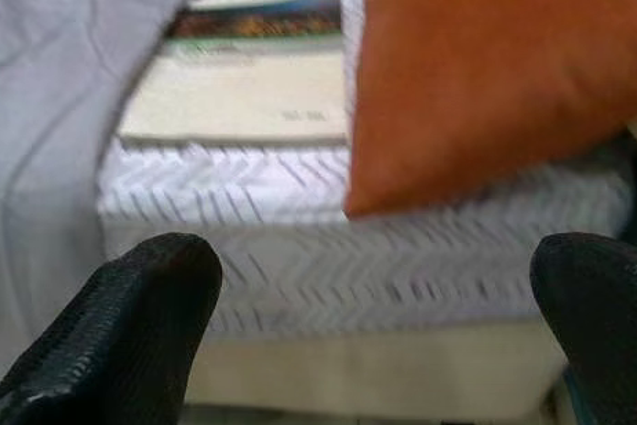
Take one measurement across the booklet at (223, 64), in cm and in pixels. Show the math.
True size ≈ 21.1 cm
Edge pixels: (149, 64), (344, 64)
Apparent size = 344 - 149 = 195 px
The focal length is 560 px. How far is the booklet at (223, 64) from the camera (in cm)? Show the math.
Depth = focal length × true size / apparent size = 560 × 21.1 / 195 = 60.6 cm
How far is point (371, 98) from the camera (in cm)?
44.8
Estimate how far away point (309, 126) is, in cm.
52.1
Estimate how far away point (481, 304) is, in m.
0.542
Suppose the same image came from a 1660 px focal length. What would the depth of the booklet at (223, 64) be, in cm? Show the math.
Depth = focal length × true size / apparent size = 1660 × 21.1 / 195 = 179.6 cm
